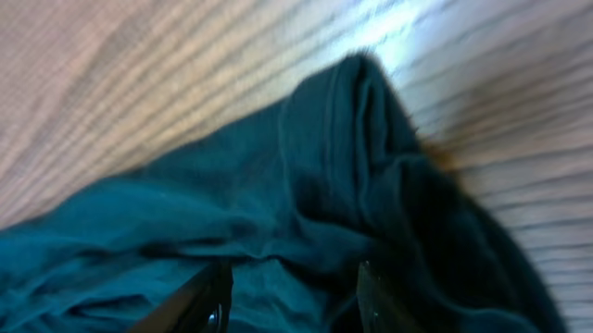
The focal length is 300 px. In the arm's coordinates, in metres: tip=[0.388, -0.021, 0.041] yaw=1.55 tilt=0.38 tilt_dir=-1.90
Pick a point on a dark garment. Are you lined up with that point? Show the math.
Dark garment: pixel (308, 192)
Where the gripper would land: (327, 219)
Offset right in the image ≈ -0.009 m
Offset up in the image ≈ 0.010 m
Image right, in the arm's axes = (cos(yaw), sin(yaw)) = (cos(1.55), sin(1.55)) = (0.021, 1.000)
Image up, in the arm's axes = (-sin(yaw), cos(yaw)) = (-1.000, 0.021)
Move = offset right · image right + offset up · image up = -0.009 · (0.021, 1.000) + 0.010 · (-1.000, 0.021) = (-0.010, -0.009) m
Goal = tip + move = (0.388, -0.021) + (-0.010, -0.009) = (0.378, -0.030) m
Length of the move = √((-0.010)² + (-0.009)²) = 0.013 m
Lined up (within 0.02 m)? 0.013 < 0.02, so yes
